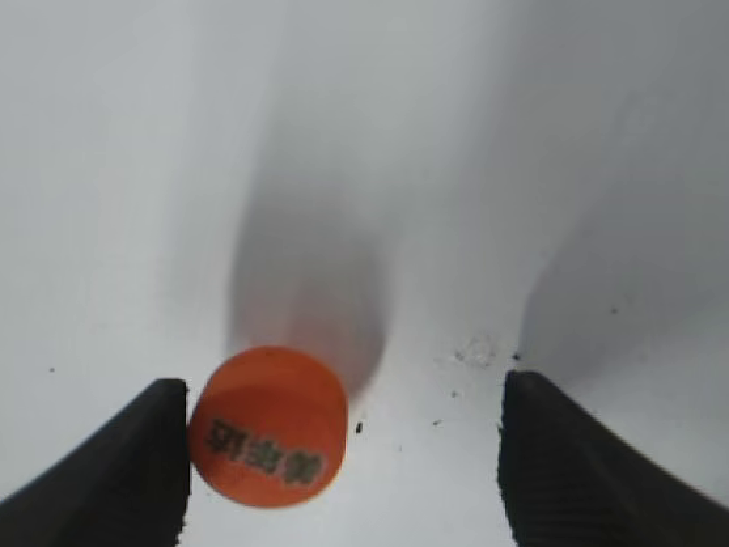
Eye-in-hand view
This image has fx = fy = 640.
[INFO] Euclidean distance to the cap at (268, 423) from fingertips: 0.024 meters
